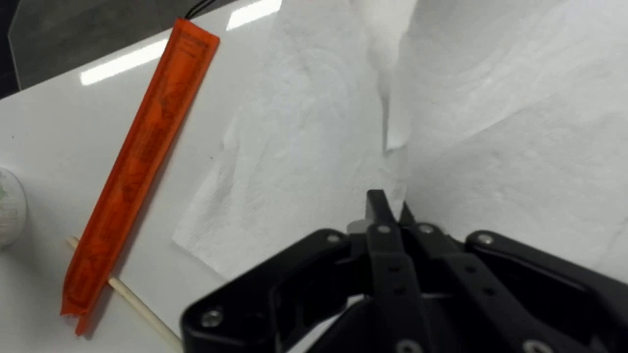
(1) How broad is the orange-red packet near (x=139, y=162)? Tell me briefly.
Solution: It measures about 0.030 metres.
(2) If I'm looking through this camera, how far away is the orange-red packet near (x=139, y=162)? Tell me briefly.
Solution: Maybe 0.230 metres.
